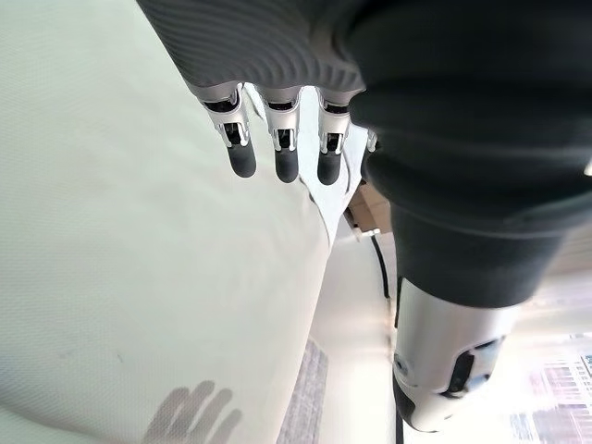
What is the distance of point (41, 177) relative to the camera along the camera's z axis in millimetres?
212

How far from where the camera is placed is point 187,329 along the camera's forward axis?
28.7 cm

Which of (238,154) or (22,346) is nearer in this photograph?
(238,154)

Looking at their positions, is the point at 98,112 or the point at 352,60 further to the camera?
the point at 98,112

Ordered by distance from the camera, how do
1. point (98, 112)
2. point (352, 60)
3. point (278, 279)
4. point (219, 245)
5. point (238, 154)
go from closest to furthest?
1. point (352, 60)
2. point (238, 154)
3. point (98, 112)
4. point (219, 245)
5. point (278, 279)

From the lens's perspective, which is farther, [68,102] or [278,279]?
[278,279]

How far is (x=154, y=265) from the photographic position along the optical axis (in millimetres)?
272

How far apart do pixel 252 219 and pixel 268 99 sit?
11.41 inches

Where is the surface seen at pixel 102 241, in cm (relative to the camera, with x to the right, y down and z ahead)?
(-16.8, 0.4, 23.9)

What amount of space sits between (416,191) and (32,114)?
286 mm

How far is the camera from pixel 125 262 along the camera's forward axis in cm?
25.1

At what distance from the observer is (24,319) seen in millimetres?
198

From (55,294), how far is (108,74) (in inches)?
7.88

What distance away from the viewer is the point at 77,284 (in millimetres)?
221

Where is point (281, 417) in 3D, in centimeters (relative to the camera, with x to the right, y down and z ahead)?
(-3.4, 25.3, 40.8)

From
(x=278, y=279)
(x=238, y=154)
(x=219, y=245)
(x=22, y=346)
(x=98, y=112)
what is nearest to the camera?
(x=238, y=154)

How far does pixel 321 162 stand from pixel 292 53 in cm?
9.8

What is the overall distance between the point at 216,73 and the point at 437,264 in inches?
2.96

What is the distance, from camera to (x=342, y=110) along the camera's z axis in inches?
4.98

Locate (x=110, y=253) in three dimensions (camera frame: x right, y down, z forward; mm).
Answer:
(-163, 14, 243)

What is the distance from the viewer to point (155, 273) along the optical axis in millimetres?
272

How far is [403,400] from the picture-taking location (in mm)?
76

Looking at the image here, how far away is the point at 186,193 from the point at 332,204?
410 mm
